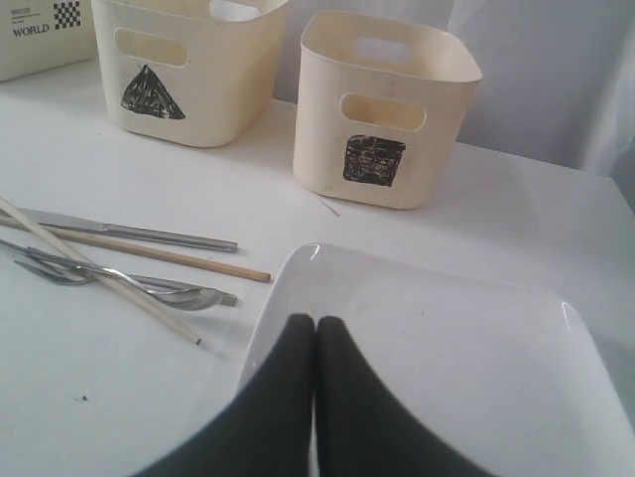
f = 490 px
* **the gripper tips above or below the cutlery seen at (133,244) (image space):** below
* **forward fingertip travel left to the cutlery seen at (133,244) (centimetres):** 27.5
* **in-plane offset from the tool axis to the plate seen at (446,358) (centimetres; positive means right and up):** 9.7, -14.7
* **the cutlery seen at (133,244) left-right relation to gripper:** left
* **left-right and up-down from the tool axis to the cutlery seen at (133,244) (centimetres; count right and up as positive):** -14.8, -9.2
